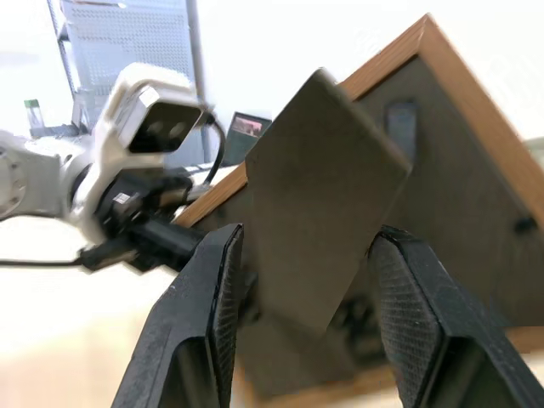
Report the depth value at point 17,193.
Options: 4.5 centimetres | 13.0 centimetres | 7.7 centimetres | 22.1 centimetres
22.1 centimetres
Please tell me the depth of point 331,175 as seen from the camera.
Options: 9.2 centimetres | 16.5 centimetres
9.2 centimetres
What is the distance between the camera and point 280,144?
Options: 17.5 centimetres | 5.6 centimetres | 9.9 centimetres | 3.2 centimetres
9.9 centimetres
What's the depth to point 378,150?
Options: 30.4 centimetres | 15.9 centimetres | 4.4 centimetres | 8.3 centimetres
8.3 centimetres
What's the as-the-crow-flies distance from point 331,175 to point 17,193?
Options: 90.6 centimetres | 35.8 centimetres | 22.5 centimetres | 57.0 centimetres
22.5 centimetres
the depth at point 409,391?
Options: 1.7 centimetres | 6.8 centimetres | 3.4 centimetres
6.8 centimetres
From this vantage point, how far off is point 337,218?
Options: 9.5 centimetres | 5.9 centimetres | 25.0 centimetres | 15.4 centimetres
9.5 centimetres
